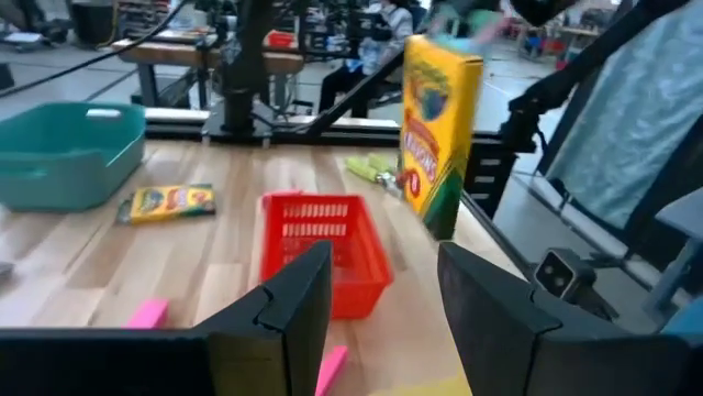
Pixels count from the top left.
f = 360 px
> vertical offset, wrist-cam image, gripper line to the pink eraser @ column 333, row 363
Answer in a sentence.
Measured in the wrist cam image, the pink eraser @ column 333, row 363's vertical distance from the end effector's aim line is 0.173 meters down.
> How far should you strafe to line up with the pink eraser @ column 333, row 363? Answer in a sentence.
The side offset from the fingertips to the pink eraser @ column 333, row 363 works out to 0.028 meters left.
> Along the approach direction, how far must the gripper still advance to reach the red basket @ column 309, row 219? Answer in a sentence.
Only counting the approach direction, the red basket @ column 309, row 219 is forward of the fingertip plane by 0.323 meters.
> What is the lateral distance, with direction, from the gripper tips to the red basket @ column 309, row 219? Answer in a sentence.
For the fingers to line up with the red basket @ column 309, row 219, the hand should shift 0.069 meters left.
> The pink eraser @ column 333, row 363: how far in front of the fingers, along the direction the hand points? Answer in a sentence.
The along-axis distance from the fingertips to the pink eraser @ column 333, row 363 works out to 0.135 meters.
